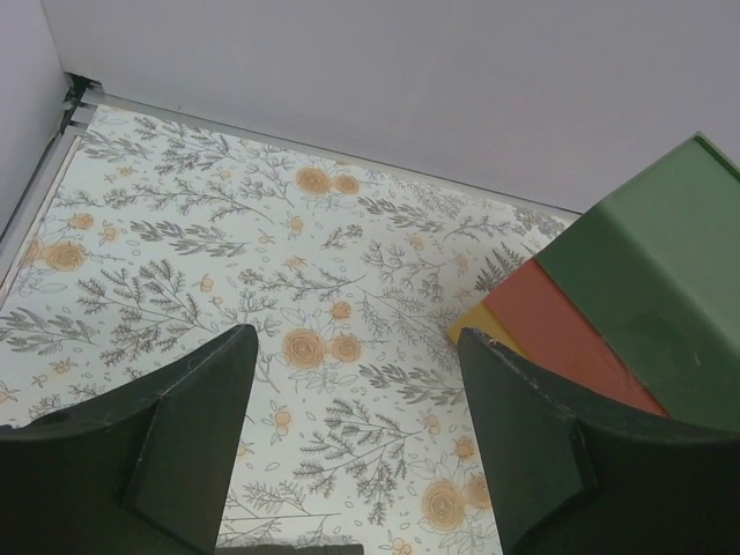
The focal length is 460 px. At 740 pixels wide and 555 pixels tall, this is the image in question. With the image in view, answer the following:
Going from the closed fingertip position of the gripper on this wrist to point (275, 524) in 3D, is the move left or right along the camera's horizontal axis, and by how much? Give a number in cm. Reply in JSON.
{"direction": "left", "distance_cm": 6.3}

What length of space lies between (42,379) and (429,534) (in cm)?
32.9

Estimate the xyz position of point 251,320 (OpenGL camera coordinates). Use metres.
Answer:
(-0.100, -0.036, -0.414)

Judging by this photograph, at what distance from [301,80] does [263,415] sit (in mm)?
348

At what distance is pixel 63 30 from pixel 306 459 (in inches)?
18.41

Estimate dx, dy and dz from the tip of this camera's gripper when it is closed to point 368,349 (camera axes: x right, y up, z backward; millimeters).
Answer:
(8, -47, -286)

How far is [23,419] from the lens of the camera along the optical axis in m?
0.33

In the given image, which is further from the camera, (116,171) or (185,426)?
(116,171)

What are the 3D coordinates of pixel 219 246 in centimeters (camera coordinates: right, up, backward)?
(-13.8, 3.4, -44.0)

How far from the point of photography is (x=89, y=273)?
390 millimetres

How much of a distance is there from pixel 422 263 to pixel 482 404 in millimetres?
389

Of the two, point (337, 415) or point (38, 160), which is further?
point (38, 160)

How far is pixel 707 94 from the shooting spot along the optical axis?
0.49 metres

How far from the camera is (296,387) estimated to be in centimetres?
39.7

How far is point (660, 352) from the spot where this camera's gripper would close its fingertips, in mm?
245

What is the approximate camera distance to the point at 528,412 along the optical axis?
90 mm

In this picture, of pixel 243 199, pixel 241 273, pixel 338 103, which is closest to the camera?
pixel 241 273

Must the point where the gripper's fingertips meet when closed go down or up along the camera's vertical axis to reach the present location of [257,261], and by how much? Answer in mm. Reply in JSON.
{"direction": "up", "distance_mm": 37}

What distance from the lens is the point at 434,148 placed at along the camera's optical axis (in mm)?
569

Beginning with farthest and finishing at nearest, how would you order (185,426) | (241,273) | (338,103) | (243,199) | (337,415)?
(338,103) → (243,199) → (241,273) → (337,415) → (185,426)

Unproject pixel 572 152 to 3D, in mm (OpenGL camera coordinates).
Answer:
(270, 165, -574)

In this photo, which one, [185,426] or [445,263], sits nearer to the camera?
[185,426]

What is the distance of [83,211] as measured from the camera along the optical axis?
41.6cm

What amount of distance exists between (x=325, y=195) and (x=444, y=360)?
0.22 meters

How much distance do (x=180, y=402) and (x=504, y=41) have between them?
1.566 ft

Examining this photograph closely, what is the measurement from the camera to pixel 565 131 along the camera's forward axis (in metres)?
0.55

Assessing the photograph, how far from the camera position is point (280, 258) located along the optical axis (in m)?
0.46
